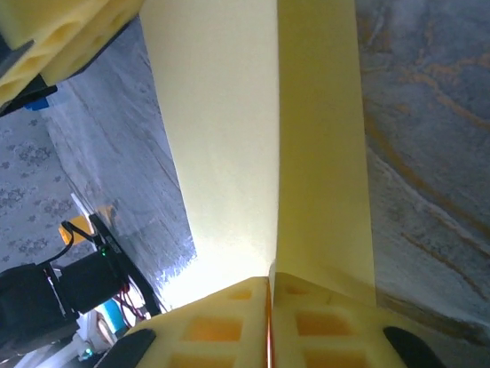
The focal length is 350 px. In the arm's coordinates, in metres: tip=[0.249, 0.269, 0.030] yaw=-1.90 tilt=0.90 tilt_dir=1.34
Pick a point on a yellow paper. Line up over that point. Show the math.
Yellow paper: at (233, 124)
Spot straight below the gripper: (307, 264)
Error right in the picture ≈ -0.032 m
Error up in the picture ≈ 0.035 m
Picture right, in the arm's axes = (cos(yaw), sin(yaw)) = (cos(-1.90), sin(-1.90)) = (-0.323, -0.946)
Picture up, in the arm's axes = (-sin(yaw), cos(yaw)) = (0.946, -0.323)
Move = error right × picture right + error up × picture up = -0.032 × (-0.323, -0.946) + 0.035 × (0.946, -0.323) = (0.043, 0.019) m
Target = tip + move = (0.249, 0.269) + (0.043, 0.019) = (0.292, 0.288) m
Distance to move = √(0.043² + 0.019²) = 0.047 m
Lined up before the move (within 0.02 m)? 0.047 ≥ 0.02, so no
